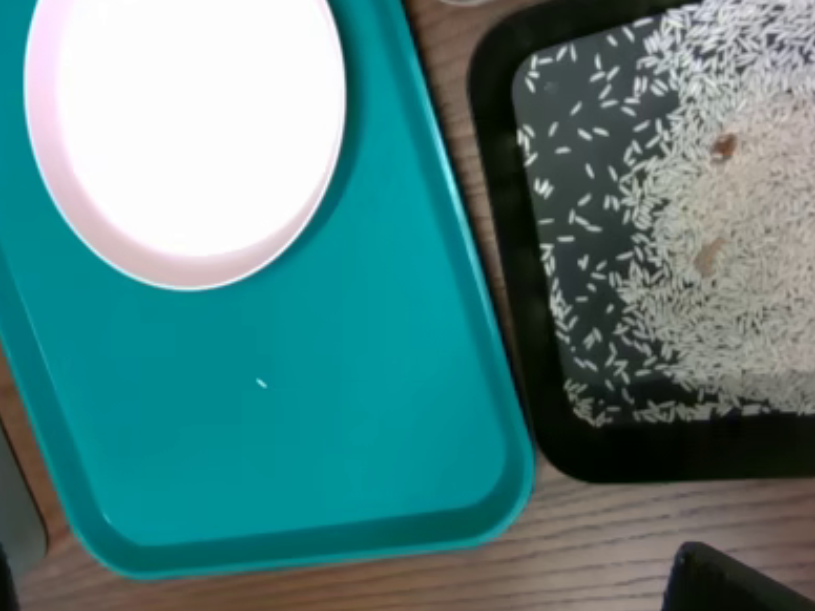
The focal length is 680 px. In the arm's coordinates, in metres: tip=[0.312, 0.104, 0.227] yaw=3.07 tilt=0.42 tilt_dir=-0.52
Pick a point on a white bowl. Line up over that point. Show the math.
White bowl: at (185, 72)
Going straight down, the gripper lands at: (533, 289)
Offset right in the image ≈ -0.177 m
Offset up in the image ≈ 0.097 m
Image right, in the arm's axes = (cos(yaw), sin(yaw)) = (cos(3.07), sin(3.07)) = (-0.997, 0.072)
Image up, in the arm's axes = (-sin(yaw), cos(yaw)) = (-0.072, -0.997)
Move = offset right × image right + offset up × image up = -0.177 × (-0.997, 0.072) + 0.097 × (-0.072, -0.997) = (0.169, -0.109) m
New position = tip + move = (0.312, 0.104) + (0.169, -0.109) = (0.481, -0.005) m
Length of the move = √(0.169² + (-0.109)²) = 0.201 m
Already lined up (within 0.02 m)? 0.201 ≥ 0.02, so no
